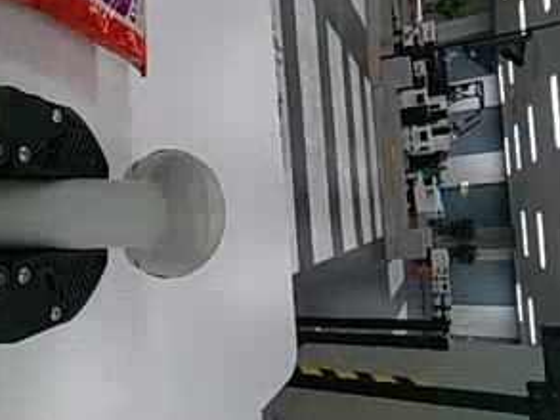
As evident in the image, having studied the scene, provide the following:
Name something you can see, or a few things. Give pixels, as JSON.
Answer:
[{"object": "scanner", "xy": [180, 214]}]

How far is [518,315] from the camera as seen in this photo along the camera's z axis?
42.090 ft

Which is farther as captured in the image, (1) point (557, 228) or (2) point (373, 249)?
(1) point (557, 228)

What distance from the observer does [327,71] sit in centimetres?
394.9

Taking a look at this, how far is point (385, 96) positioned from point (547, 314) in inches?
243.05

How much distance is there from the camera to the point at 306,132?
10.510ft

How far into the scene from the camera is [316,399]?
223.6 centimetres

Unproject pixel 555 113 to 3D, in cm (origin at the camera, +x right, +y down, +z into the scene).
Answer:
(458.9, -162.2, 743.6)

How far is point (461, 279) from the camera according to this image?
13.479 meters

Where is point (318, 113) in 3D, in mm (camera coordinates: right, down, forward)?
(310, -809, 3534)

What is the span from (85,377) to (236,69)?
0.350 m

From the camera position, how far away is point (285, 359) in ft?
1.799

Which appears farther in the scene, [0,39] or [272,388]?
[272,388]

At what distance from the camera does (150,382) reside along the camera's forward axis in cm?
30.1

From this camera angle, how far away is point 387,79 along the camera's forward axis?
648.9cm

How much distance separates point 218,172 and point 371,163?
217.21 inches

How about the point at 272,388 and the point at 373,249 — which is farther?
the point at 373,249

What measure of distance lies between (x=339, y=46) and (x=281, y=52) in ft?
5.982
